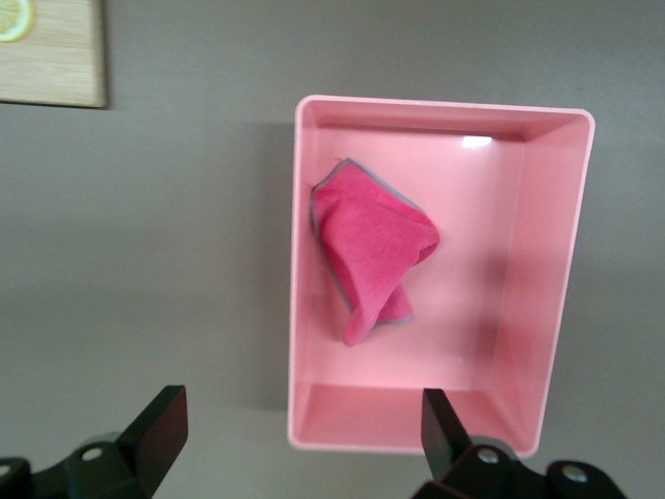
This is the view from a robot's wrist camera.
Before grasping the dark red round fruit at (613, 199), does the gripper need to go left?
No dark red round fruit in view, so I can't say.
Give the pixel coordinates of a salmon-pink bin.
(550, 260)
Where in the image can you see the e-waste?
The camera can't see the e-waste from here.
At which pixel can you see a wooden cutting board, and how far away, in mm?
(52, 62), 396mm
